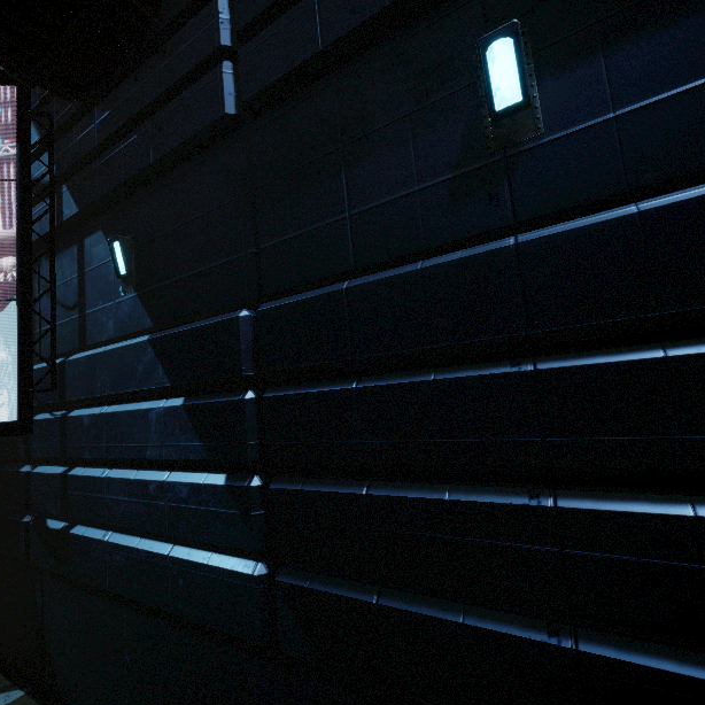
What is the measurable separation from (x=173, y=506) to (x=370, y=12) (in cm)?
585

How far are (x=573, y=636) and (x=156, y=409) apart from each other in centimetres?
494

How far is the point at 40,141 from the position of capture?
6.83 m

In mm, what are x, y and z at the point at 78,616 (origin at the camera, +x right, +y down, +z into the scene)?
(-4570, 4402, 6245)

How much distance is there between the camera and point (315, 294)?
3.68 m

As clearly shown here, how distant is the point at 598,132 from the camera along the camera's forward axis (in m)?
2.65

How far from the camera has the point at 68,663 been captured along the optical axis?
20.9 ft

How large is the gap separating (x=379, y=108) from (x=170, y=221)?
134 inches

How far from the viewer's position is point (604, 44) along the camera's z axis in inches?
104

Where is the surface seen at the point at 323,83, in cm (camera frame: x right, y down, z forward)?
(-31, -293, 397)

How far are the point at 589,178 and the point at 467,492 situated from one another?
99.6 inches

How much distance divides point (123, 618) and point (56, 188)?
24.7ft

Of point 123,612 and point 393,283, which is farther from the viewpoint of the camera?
point 123,612

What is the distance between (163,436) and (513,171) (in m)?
4.96

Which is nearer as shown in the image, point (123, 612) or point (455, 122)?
point (455, 122)

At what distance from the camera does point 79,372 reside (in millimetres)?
6092

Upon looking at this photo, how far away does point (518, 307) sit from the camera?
2695mm

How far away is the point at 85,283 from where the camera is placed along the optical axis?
6549 millimetres

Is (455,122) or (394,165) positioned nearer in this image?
(455,122)

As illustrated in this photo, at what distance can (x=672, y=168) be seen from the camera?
2.42 m

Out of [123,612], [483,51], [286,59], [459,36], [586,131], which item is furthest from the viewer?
[123,612]

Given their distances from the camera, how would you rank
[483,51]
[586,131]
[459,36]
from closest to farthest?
[586,131], [483,51], [459,36]

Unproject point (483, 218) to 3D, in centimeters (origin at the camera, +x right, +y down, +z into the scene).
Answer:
(110, -112, 305)
